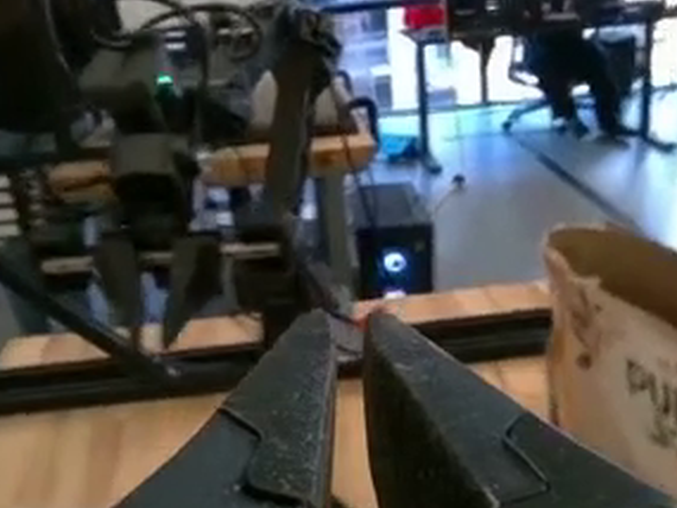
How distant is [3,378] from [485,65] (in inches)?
141.38

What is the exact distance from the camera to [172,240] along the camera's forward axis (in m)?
0.527

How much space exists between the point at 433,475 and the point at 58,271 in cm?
51.3

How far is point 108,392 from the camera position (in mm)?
802

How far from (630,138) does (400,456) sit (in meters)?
4.273

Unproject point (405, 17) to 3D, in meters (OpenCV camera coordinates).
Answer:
(0.331, -1.205, 3.923)

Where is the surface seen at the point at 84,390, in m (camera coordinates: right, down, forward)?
(-0.270, 0.144, 0.804)

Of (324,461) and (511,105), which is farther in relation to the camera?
(511,105)

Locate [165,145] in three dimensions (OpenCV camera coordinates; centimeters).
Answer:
(-11.8, -7.3, 51.2)

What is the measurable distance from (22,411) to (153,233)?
38.6 centimetres

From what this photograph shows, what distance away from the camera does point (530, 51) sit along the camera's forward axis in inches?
153.08

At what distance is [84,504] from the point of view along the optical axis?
659 millimetres

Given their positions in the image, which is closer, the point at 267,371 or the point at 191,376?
the point at 267,371

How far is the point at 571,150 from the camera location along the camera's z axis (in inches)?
156.65

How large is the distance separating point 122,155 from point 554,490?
1.589ft

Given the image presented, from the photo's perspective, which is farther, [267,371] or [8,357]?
[8,357]

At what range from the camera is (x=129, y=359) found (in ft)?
2.616

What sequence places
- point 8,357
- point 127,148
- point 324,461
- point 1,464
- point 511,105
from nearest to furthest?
point 324,461 → point 127,148 → point 1,464 → point 8,357 → point 511,105

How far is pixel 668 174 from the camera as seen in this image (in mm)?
3536

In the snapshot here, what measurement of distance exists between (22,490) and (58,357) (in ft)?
0.614

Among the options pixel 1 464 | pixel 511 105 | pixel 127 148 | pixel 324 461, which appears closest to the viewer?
pixel 324 461

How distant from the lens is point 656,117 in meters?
4.171

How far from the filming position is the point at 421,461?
8.0cm
